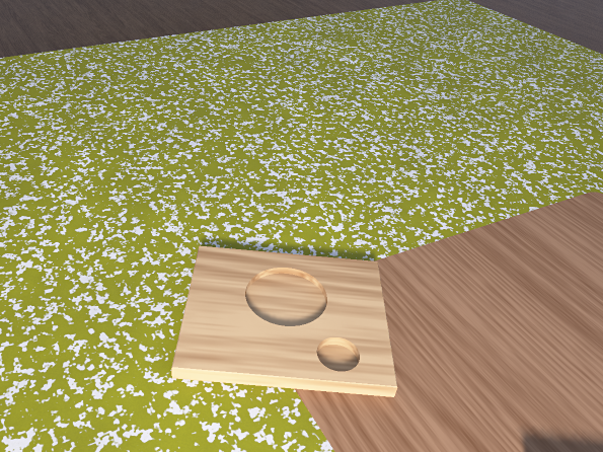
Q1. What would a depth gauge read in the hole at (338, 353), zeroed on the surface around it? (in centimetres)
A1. 0.6 centimetres

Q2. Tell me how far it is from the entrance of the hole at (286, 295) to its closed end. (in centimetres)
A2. 0.5 centimetres

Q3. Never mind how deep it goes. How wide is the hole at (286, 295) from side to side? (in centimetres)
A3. 5.0 centimetres

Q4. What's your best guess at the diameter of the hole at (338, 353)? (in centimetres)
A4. 2.4 centimetres

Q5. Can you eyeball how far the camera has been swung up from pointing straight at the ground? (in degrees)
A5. 53 degrees

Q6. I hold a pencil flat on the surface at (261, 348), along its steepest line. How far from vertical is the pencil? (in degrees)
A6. 90 degrees

